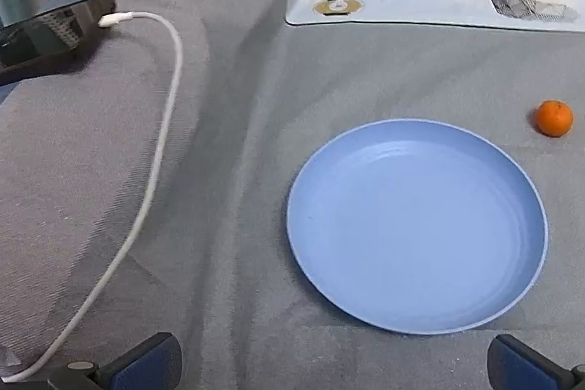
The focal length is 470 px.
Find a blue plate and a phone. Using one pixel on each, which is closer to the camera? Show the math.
Blue plate: pixel (417, 289), depth ≈ 33.1 cm
Phone: pixel (26, 49), depth ≈ 25.2 cm
Depths: 25.2 < 33.1
Closer to the camera: phone
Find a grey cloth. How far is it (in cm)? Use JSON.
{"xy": [238, 156], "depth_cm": 41.1}
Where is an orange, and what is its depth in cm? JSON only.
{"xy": [553, 118], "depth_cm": 41.6}
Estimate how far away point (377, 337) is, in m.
0.311
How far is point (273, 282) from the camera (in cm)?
34.2
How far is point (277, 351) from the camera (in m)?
0.310
